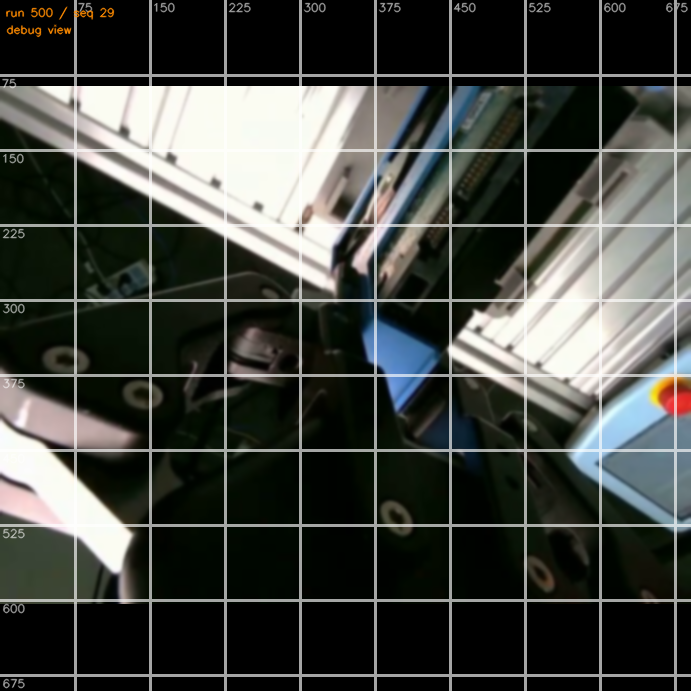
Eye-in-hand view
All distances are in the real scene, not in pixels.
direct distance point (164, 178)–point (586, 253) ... 37.7 centimetres.
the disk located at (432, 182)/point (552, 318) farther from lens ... Point (552, 318).
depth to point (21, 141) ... 111.5 centimetres.
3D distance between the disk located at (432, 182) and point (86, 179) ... 132.0 centimetres.
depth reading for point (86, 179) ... 115.8 centimetres.
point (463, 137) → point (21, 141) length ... 141.0 centimetres.
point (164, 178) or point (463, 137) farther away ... Point (164, 178).
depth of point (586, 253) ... 38.2 centimetres.
